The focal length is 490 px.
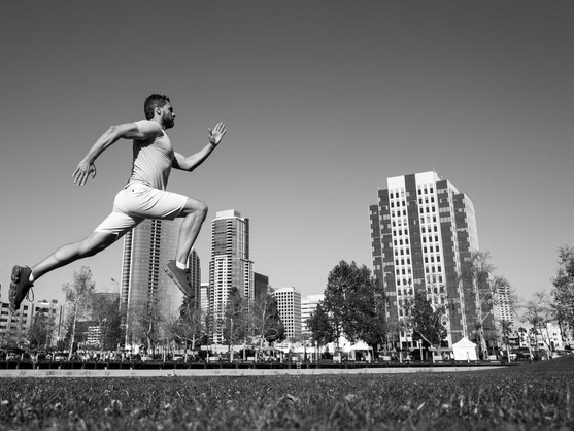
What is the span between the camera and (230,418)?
275 centimetres

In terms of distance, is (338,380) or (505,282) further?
(505,282)

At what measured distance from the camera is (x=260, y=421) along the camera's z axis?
8.14 feet

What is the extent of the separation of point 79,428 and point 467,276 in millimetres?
61125

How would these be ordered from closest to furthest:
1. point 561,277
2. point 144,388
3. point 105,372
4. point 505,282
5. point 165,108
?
point 144,388 → point 165,108 → point 105,372 → point 561,277 → point 505,282

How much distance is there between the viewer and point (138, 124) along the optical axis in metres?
6.12

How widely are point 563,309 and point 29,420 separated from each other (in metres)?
41.5

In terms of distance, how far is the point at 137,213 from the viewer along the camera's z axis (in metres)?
6.23

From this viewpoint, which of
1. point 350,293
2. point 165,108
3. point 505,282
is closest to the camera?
point 165,108

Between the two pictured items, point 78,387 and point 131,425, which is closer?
point 131,425

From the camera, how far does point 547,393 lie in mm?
4543

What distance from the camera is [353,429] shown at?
239cm

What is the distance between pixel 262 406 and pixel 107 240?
12.1ft

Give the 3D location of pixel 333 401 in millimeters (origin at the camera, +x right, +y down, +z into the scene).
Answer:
(342, 1375, 3600)

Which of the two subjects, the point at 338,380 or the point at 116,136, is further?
the point at 338,380

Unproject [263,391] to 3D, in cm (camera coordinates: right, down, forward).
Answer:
(-24, 174, 482)

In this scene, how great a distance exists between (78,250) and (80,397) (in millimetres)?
2310

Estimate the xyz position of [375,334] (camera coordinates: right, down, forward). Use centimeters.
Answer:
(1186, 1596, 6539)

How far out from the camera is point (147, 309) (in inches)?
2837

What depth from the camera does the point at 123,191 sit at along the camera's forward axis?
622 cm

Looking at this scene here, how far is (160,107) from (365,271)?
2511 inches

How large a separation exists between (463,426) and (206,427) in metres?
1.29

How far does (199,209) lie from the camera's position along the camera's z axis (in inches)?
256
